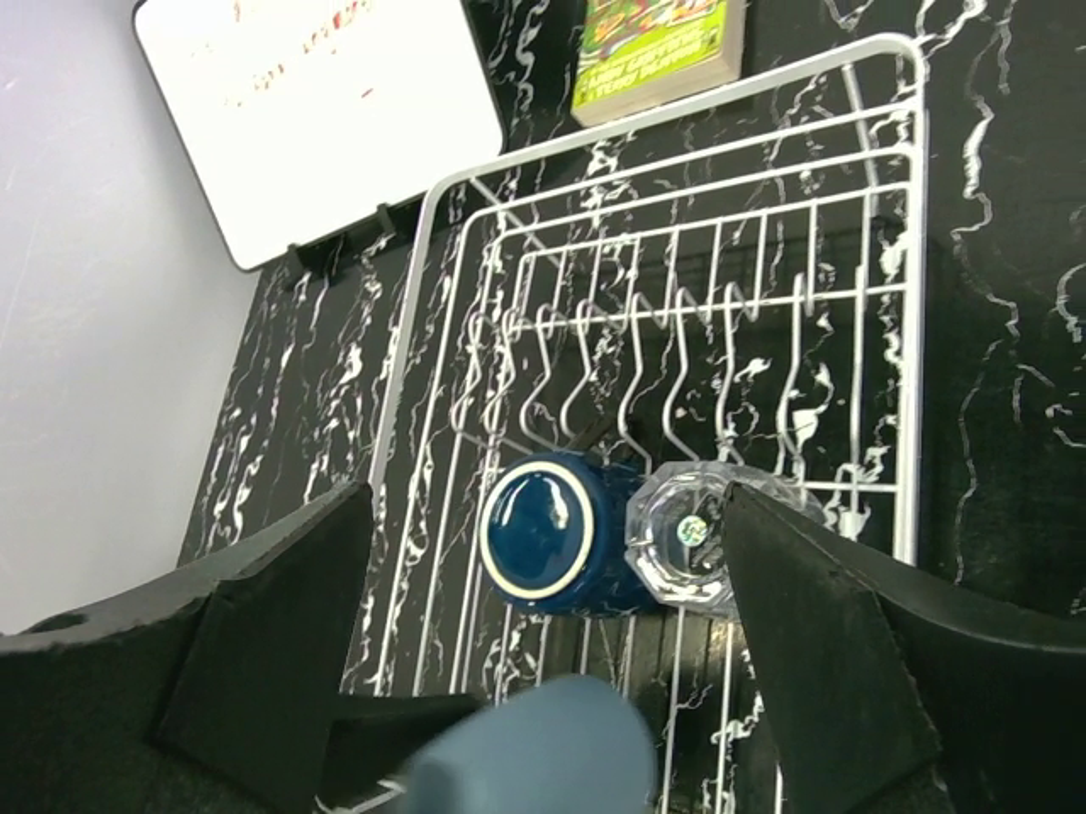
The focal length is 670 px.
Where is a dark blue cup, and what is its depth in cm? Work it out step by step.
Location: (552, 529)
Endpoints: (567, 453), (567, 613)
Size in pixels = 613 − 453 = 160 px
Actual size ≈ 8.0 cm
Depth = focal length × actual size / size in pixels = 670 × 8.0 / 160 = 33.5 cm
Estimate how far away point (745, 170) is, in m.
0.452
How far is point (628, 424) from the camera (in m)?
0.453
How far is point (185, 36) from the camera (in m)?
0.687
